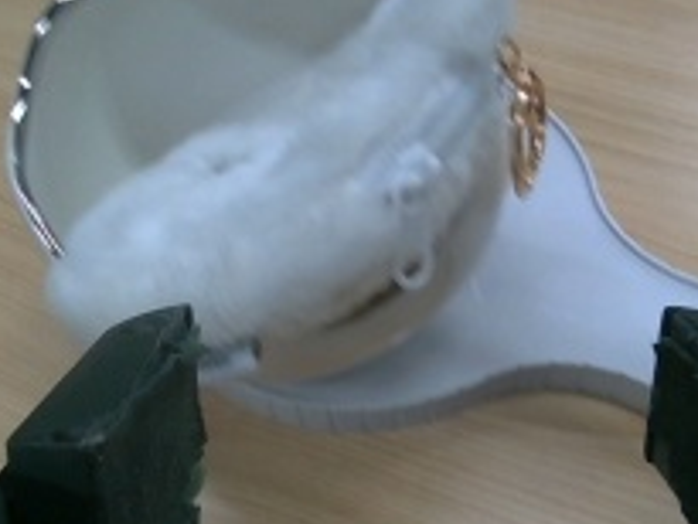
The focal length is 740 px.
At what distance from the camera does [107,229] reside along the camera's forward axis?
155mm

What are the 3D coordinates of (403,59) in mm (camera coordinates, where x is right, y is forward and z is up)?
(11, 147, 39)

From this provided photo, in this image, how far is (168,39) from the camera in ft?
0.763

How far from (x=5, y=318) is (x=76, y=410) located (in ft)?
0.748

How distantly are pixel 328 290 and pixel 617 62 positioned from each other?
24.3 centimetres

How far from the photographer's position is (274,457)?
0.759 ft

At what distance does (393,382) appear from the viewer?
0.228 m

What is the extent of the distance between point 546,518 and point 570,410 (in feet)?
0.120

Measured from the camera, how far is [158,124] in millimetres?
252

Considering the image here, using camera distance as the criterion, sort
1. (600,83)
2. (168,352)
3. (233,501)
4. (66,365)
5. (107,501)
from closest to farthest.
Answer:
(107,501) → (168,352) → (233,501) → (66,365) → (600,83)

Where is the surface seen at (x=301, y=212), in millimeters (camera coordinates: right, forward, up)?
(-8, 134, 9)

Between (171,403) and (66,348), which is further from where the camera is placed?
(66,348)

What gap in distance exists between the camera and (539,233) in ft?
0.842

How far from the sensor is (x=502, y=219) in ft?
0.862

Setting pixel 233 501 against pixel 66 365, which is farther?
pixel 66 365

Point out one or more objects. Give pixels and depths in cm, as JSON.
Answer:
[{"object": "bowl", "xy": [154, 79], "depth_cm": 24.2}]

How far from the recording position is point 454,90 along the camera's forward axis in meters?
0.146

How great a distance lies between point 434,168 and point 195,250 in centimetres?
4.6
